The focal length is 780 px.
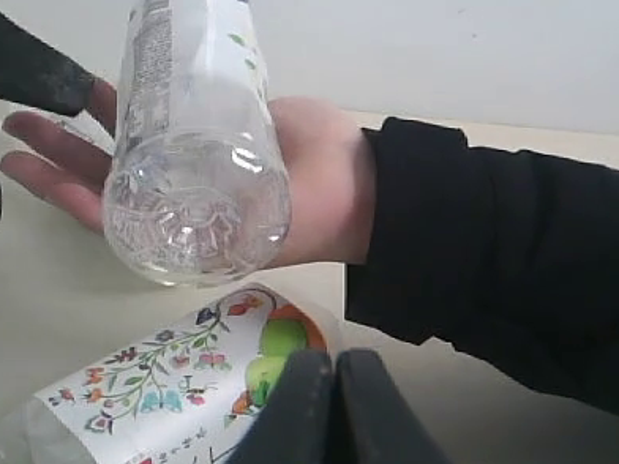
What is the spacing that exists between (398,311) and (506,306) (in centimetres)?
4.0

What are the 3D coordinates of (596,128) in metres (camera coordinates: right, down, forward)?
(0.249, -0.090, 0.668)

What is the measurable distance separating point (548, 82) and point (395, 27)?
0.139 m

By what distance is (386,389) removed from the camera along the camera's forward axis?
0.103 m

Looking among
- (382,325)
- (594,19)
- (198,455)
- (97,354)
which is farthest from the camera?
(594,19)

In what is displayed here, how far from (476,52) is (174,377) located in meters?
0.452

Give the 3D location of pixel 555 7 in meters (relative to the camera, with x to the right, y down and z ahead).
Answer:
(0.196, -0.179, 0.609)

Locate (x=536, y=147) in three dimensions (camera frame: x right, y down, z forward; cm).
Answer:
(18.7, -7.0, 63.7)

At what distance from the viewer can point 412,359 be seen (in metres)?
0.415

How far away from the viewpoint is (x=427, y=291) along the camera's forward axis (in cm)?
28.6

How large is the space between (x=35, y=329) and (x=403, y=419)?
0.361m

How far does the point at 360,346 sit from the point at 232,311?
12.8 cm

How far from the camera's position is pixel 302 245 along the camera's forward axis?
10.67 inches

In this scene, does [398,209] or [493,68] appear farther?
[493,68]

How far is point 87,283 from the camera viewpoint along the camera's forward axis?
45.3 centimetres

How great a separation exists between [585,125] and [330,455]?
2.050 ft

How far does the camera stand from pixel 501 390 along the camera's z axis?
1.306ft

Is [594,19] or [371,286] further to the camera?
[594,19]

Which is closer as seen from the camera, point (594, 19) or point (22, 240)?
point (22, 240)

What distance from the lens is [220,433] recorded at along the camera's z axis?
27.6cm

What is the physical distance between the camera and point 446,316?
29.3cm

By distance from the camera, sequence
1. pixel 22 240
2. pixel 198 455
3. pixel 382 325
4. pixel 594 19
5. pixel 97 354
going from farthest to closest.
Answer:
pixel 594 19
pixel 22 240
pixel 97 354
pixel 382 325
pixel 198 455

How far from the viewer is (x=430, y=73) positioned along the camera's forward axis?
65.3 cm
